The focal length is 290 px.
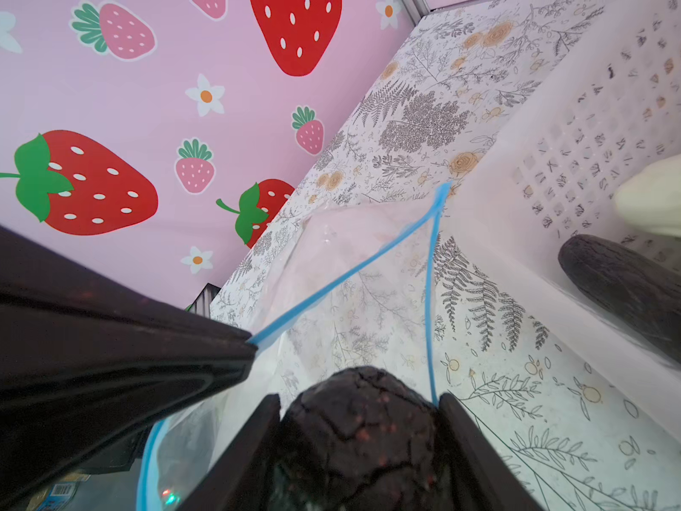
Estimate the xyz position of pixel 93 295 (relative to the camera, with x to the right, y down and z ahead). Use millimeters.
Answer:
(-60, 9, 75)

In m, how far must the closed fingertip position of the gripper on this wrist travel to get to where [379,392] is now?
0.018

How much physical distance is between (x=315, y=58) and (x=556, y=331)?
2.037 ft

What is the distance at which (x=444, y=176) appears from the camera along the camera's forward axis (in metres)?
0.328

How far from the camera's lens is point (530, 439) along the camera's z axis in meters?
0.179

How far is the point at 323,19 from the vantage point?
54.2cm

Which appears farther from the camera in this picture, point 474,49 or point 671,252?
point 474,49

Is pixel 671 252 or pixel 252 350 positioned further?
pixel 671 252

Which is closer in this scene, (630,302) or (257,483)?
(257,483)

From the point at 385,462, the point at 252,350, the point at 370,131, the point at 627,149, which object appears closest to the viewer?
the point at 385,462

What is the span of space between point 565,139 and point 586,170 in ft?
0.093

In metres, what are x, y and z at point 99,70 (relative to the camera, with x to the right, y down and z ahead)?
(-0.372, -0.271, 0.467)

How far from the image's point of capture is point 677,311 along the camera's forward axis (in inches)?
5.04

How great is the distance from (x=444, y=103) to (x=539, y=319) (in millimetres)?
355

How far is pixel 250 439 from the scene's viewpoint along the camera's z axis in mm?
76

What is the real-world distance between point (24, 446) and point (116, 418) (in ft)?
0.057

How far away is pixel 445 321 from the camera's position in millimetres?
252

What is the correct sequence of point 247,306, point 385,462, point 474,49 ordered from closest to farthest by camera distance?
point 385,462, point 474,49, point 247,306

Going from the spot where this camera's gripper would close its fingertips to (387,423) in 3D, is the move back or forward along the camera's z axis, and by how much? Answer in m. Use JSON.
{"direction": "back", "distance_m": 0.022}

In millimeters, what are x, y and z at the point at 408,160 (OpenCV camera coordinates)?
(95, -123, 386)

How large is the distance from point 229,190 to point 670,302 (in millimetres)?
647

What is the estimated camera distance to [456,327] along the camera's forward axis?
9.57 inches

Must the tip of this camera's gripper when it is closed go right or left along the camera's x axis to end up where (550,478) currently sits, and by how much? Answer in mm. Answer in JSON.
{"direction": "right", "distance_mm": 120}

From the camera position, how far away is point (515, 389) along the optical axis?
7.68 inches

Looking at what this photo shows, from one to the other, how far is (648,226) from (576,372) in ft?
0.308

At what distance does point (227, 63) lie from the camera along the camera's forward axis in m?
0.521

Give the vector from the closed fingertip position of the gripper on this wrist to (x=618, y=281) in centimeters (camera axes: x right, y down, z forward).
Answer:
(14.7, -3.5, 5.1)
